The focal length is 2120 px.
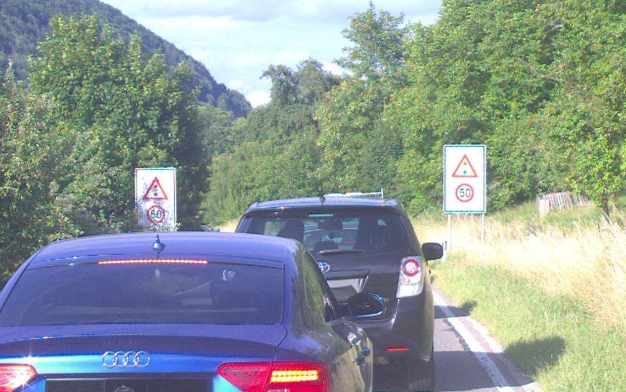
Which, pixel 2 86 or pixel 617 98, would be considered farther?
pixel 2 86

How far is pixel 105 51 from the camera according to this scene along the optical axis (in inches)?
2802

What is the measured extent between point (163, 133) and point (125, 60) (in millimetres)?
2919

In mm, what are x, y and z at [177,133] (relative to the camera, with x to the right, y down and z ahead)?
(-4578, -2081, 71787)

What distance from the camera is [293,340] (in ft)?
27.0

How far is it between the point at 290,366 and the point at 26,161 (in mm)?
33402

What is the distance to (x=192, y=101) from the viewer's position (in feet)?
235

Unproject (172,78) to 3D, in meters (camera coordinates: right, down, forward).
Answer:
(-4.75, -3.95, 72.09)

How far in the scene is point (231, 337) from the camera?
822 centimetres

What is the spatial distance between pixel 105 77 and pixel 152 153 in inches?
128

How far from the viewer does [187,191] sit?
66.0 meters

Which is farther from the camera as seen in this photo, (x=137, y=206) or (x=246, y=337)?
(x=137, y=206)

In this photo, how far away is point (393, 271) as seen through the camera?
1667 cm

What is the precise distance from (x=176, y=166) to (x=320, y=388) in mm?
58141

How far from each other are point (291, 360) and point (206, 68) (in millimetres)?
65846

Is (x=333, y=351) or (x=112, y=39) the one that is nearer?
(x=333, y=351)

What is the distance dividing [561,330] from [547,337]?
54 cm

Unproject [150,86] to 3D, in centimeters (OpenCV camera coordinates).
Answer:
(-542, -363, 7137)

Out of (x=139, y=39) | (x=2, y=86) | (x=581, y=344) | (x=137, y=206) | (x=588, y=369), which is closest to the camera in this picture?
(x=588, y=369)

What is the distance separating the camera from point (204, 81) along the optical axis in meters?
73.9

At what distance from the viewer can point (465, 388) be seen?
18.0 meters

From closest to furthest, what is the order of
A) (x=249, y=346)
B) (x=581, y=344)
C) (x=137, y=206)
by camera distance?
(x=249, y=346) < (x=581, y=344) < (x=137, y=206)

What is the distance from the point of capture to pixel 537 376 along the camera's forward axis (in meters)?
19.3
